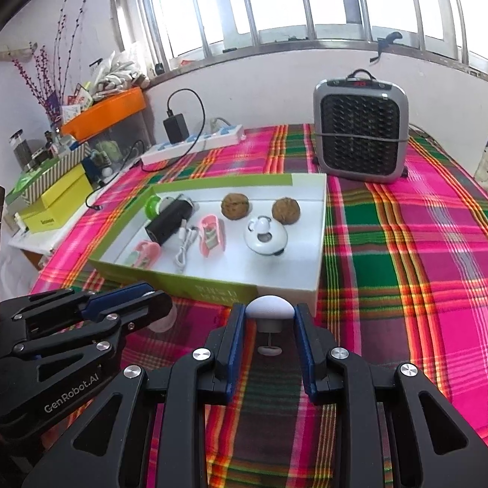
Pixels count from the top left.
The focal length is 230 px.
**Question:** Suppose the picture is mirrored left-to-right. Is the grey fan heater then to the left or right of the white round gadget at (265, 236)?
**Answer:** left

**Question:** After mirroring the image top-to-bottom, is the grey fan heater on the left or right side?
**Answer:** right

